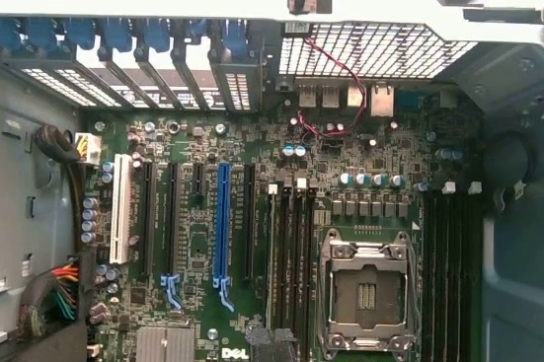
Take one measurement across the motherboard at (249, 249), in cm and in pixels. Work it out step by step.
Physical size ≈ 29.6 cm
Endpoints: (97, 249), (463, 249)
Apparent size = 463 − 97 = 366 px
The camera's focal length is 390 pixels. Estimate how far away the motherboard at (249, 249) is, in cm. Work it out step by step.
Distance from the camera = focal length × physical size / apparent size = 390 × 29.6 / 366 = 31.5 cm
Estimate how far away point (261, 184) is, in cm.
31.7
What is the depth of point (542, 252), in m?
0.249
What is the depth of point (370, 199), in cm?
31.3
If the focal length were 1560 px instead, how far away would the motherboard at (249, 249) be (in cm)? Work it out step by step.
Distance from the camera = focal length × physical size / apparent size = 1560 × 29.6 / 366 = 126.2 cm
